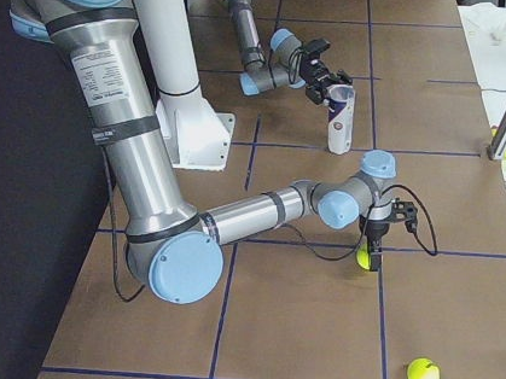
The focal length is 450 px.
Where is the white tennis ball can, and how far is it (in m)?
(341, 95), 1.332 m
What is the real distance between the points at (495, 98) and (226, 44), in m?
1.120
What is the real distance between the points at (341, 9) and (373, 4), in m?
0.163
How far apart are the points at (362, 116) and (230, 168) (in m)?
0.514
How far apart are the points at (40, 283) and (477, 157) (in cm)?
134.9
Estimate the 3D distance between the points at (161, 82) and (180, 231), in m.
0.758
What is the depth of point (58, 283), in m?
1.265
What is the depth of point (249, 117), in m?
1.568
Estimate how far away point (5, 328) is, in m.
1.040
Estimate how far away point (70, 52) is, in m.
0.582
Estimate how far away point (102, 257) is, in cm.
120.5
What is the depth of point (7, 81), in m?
0.943
